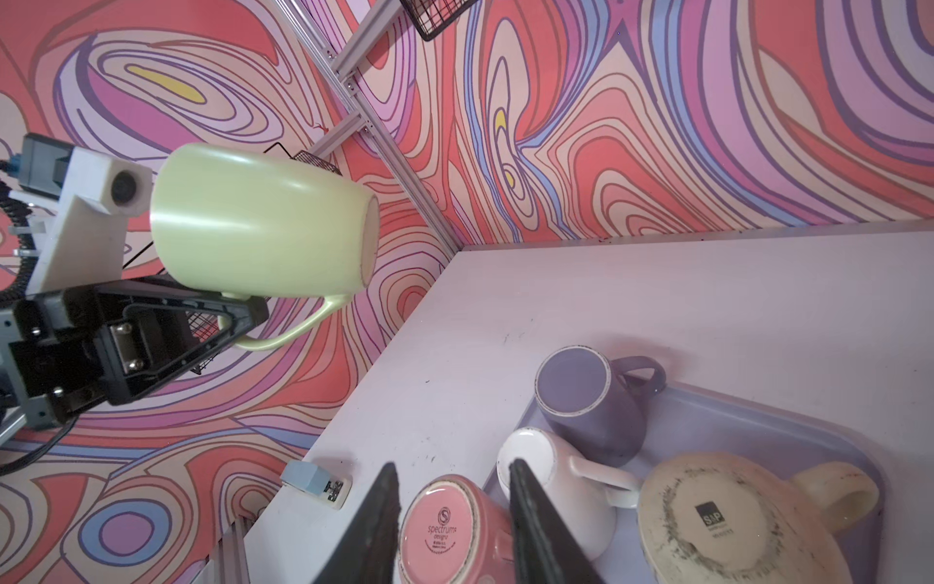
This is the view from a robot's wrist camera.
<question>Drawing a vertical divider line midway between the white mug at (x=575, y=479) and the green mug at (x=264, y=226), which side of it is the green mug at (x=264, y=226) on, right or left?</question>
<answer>left</answer>
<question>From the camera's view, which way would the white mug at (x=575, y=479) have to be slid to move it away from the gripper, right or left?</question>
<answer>right</answer>
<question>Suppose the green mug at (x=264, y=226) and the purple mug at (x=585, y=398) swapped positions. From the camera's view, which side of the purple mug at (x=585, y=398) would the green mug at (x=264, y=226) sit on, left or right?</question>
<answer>right</answer>
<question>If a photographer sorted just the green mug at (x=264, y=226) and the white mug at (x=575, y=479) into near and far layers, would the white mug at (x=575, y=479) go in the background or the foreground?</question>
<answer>the background</answer>
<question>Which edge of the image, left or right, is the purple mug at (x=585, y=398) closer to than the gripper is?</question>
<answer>right</answer>
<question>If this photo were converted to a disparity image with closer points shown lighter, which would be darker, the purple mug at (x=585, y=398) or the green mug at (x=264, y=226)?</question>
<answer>the purple mug</answer>
